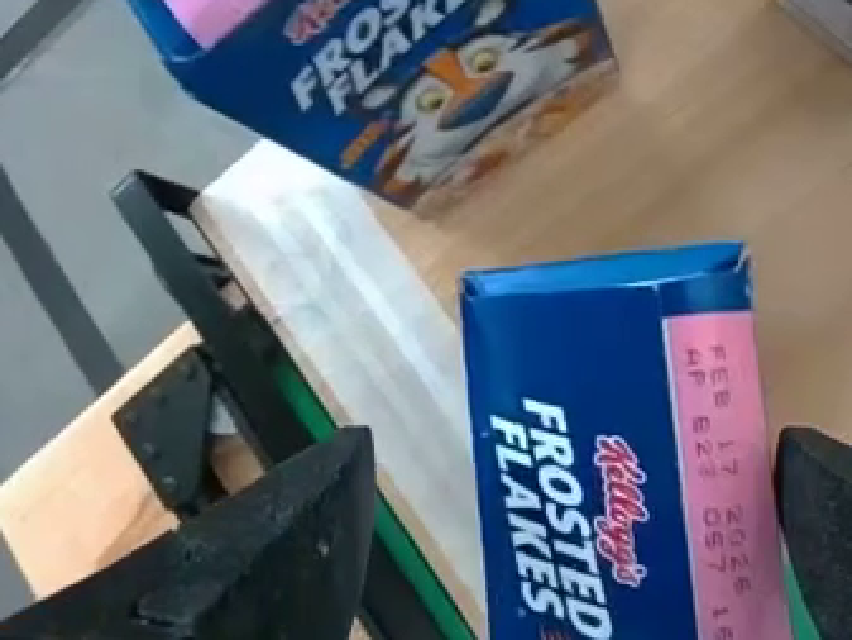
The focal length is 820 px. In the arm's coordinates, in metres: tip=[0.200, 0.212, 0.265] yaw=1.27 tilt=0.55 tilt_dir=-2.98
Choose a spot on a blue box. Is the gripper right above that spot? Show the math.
Blue box: pixel (628, 492)
Where the gripper would land: (578, 462)
Gap right in the picture ≈ 0.007 m
Gap up in the picture ≈ -0.004 m
Picture right, in the arm's axes = (cos(yaw), sin(yaw)) = (cos(1.27), sin(1.27)) = (0.296, 0.955)
Picture up, in the arm's axes = (-sin(yaw), cos(yaw)) = (-0.955, 0.296)
Move = gap right × picture right + gap up × picture up = 0.007 × (0.296, 0.955) + (-0.004) × (-0.955, 0.296) = (0.006, 0.006) m
New position = tip + move = (0.200, 0.212) + (0.006, 0.006) = (0.206, 0.218) m
Distance to move = √(0.006² + 0.006²) = 0.008 m
Lined up (within 0.02 m)? 0.008 < 0.02, so yes
